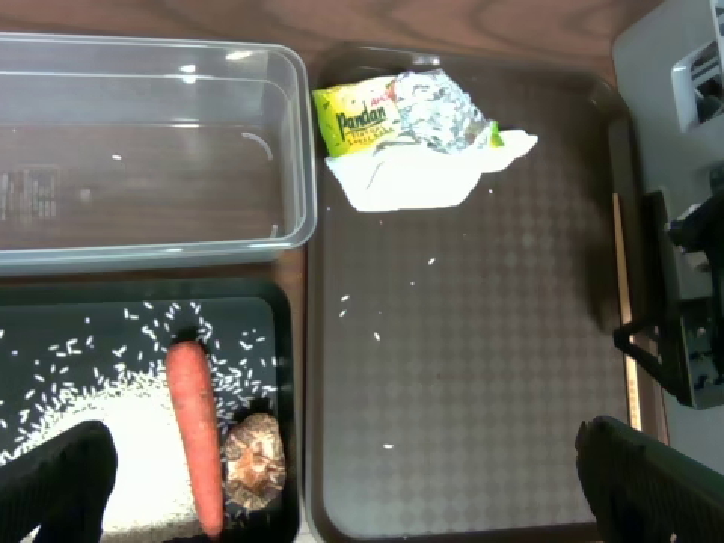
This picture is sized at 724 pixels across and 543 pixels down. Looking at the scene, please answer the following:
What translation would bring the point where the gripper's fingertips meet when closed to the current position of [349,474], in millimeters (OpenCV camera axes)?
(-6, 118, 269)

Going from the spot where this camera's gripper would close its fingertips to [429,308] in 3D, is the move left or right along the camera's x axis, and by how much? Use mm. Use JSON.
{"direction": "right", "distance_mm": 58}

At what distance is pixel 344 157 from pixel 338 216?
0.155 feet

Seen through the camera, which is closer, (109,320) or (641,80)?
(109,320)

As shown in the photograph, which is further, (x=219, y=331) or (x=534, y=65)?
(x=534, y=65)

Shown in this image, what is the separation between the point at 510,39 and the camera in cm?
46.5

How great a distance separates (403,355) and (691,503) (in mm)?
323

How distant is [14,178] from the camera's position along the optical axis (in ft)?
1.136

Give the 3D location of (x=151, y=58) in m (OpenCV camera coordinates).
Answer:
(-0.132, -0.134, 0.302)

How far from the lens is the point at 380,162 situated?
39.6 centimetres

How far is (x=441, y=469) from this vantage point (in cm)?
38.1

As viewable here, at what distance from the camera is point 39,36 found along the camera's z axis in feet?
0.920

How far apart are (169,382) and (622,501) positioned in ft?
0.997

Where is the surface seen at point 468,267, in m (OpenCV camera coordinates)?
(0.089, -0.003, 0.414)

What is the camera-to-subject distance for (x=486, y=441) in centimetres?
39.2

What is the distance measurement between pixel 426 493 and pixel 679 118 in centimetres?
37.7

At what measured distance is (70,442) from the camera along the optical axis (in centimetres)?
7.9

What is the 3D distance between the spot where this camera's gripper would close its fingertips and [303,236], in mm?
209

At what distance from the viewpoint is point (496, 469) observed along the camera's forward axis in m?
0.391

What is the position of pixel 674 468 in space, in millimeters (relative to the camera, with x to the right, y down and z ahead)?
(47, 29, 73)

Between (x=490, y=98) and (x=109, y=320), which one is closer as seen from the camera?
(x=109, y=320)

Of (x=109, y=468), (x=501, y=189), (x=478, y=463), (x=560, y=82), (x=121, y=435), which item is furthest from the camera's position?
(x=560, y=82)

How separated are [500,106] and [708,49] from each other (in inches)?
6.44

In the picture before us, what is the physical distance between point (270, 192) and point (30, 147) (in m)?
0.178

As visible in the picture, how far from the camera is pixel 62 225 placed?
0.349m

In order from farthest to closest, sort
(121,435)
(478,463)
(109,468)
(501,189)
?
1. (501,189)
2. (478,463)
3. (121,435)
4. (109,468)

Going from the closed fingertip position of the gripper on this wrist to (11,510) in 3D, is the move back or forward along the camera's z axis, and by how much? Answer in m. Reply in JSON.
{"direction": "back", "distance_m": 0.030}
